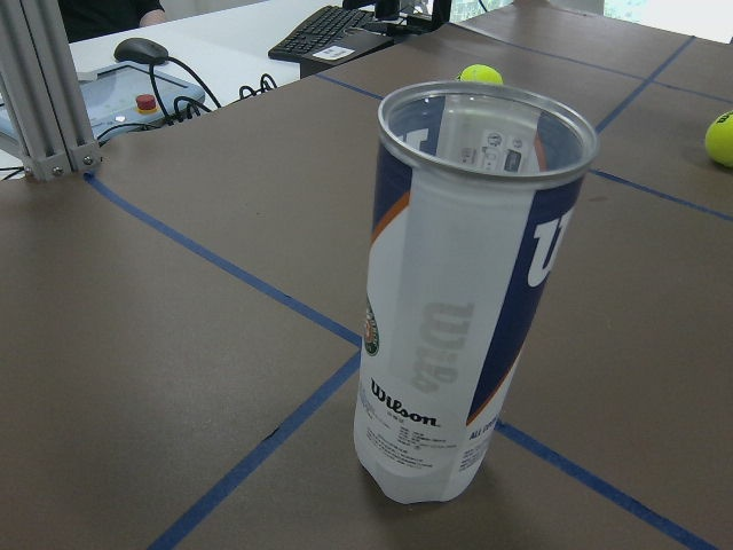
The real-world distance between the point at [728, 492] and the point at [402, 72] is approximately 71.3 cm.
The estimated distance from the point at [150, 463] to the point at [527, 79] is 79.5 cm.
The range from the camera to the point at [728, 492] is 31.4 cm.
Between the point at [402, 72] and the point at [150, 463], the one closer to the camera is the point at [150, 463].
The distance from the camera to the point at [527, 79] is 85.7 cm.
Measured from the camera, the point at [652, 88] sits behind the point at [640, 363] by 47.5 cm.
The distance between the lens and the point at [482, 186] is 16.0 cm.
